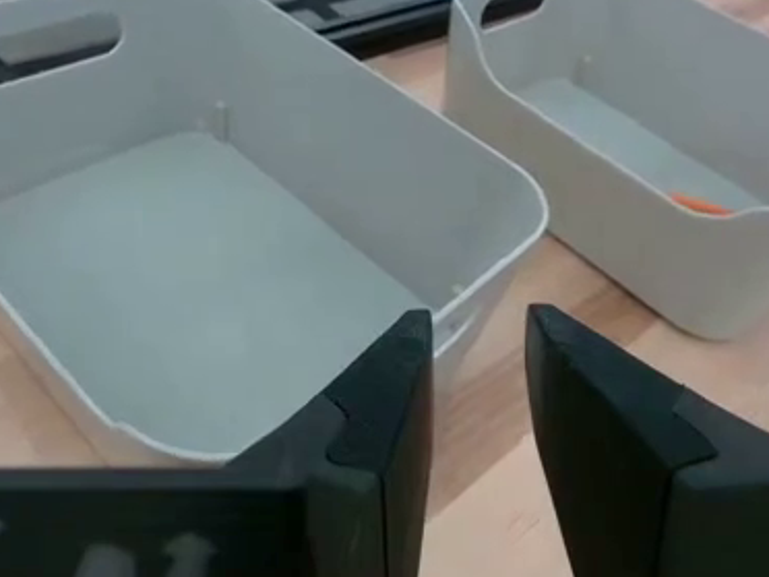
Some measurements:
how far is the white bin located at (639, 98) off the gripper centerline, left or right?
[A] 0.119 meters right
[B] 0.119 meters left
A
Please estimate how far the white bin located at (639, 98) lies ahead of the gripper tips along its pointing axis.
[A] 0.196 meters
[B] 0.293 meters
B
